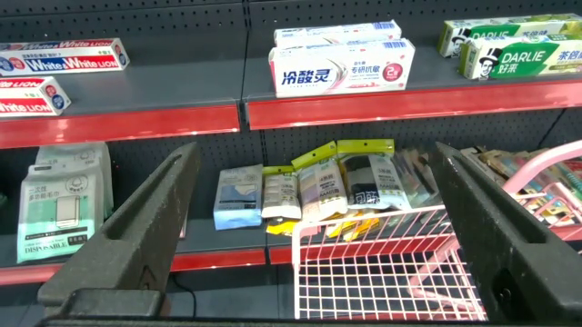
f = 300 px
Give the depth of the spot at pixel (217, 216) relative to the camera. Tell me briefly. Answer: About 0.753 m.
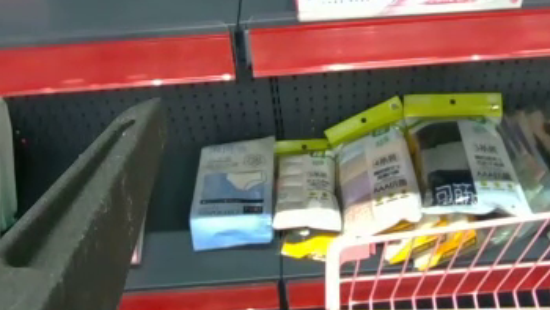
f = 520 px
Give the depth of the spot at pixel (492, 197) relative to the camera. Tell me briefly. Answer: About 0.679 m.
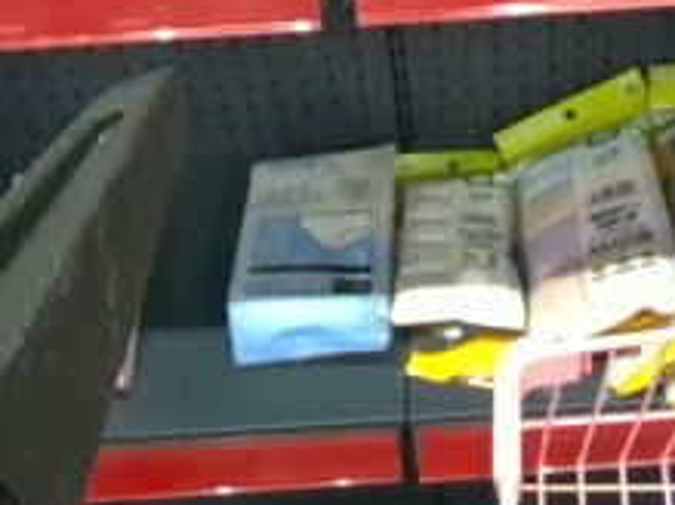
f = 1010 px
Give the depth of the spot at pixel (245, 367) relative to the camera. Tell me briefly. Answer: About 0.807 m.
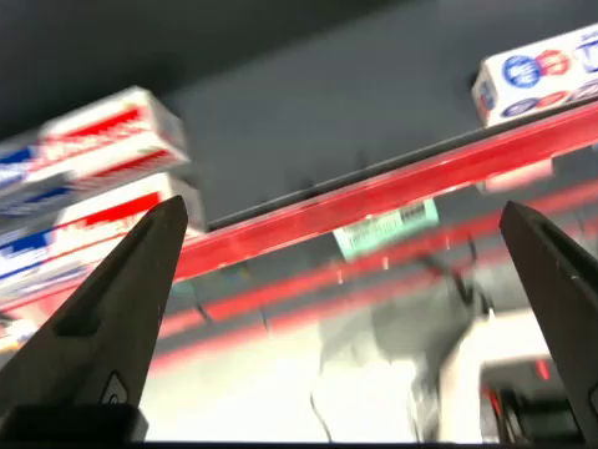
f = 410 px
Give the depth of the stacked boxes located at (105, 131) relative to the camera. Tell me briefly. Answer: About 0.314 m.
